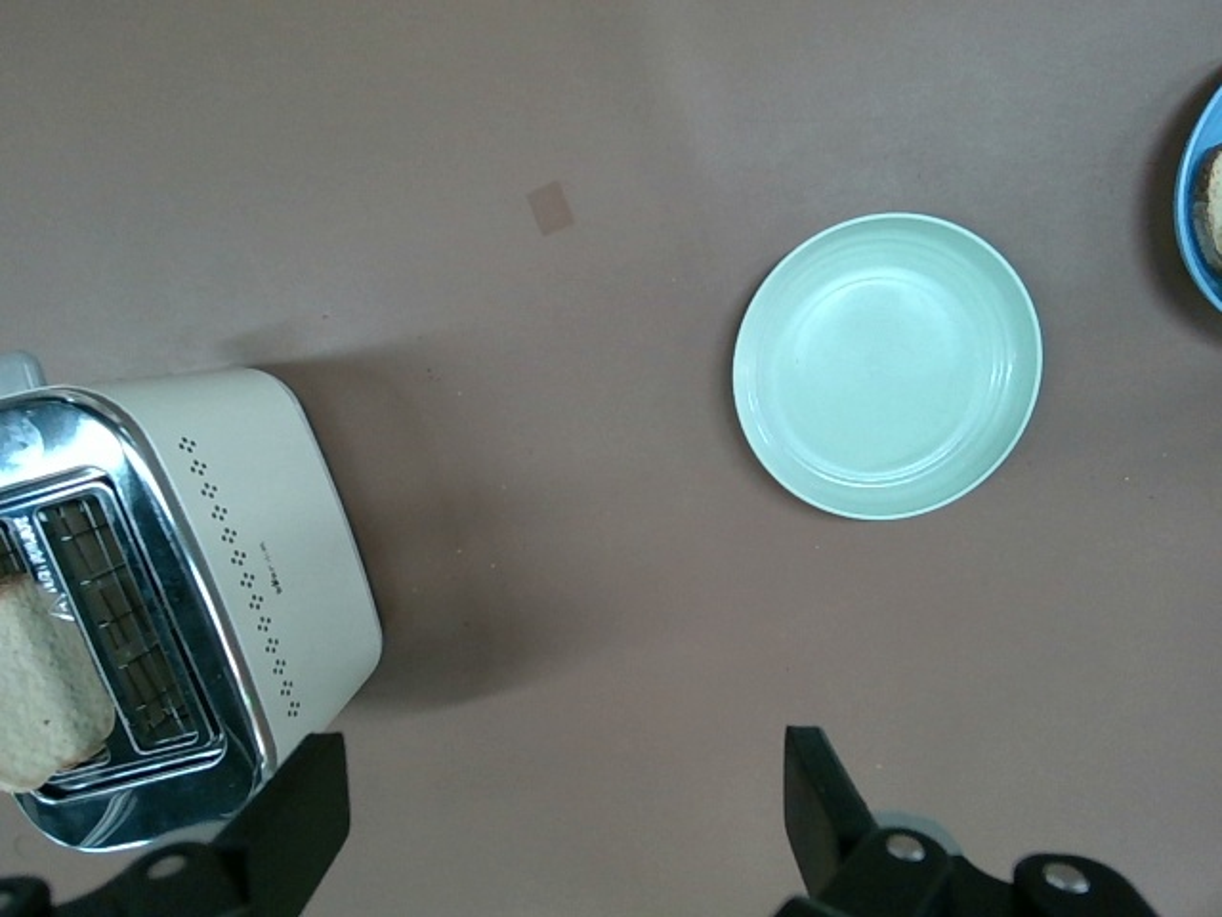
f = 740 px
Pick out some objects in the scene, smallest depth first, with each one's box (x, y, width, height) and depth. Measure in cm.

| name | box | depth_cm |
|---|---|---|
| white toaster | [0, 357, 382, 493] | 37.7 |
| bread slice | [0, 575, 115, 218] | 38.0 |
| light green plate | [733, 214, 310, 306] | 49.8 |

